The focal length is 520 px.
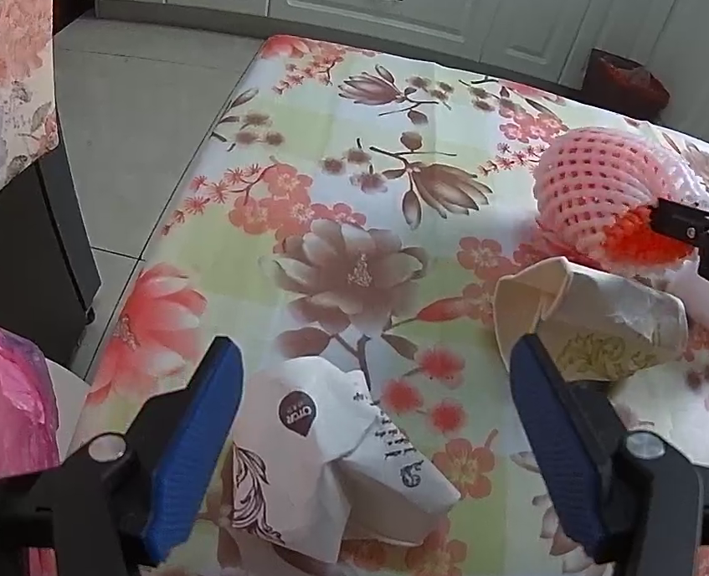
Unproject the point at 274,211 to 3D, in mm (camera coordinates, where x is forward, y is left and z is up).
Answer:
(284, 45, 42)

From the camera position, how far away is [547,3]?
4.555 feet

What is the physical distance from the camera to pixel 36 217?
61.0 centimetres

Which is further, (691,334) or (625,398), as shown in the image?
(691,334)

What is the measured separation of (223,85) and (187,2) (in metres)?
0.43

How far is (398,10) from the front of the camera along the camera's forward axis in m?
1.48

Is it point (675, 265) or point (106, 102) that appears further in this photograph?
point (106, 102)

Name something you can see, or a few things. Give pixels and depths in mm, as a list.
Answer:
- crumpled paper wrapper (333, 457): 156 mm
- squashed paper cup (588, 320): 218 mm
- floral tablecloth (295, 136): 329 mm

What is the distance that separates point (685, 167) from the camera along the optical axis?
0.767 feet

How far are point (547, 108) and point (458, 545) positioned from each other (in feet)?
1.21

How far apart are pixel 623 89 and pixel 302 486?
1.57 m

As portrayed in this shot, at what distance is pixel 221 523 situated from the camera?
0.593 ft

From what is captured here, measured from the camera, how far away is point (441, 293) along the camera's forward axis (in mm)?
269

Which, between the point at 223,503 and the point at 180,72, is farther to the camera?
the point at 180,72

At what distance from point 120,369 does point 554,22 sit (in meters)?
1.69

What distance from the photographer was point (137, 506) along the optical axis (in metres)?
0.07

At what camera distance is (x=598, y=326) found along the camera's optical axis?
0.22 m

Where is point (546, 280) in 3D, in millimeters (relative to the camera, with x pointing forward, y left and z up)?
(216, -84, 2)
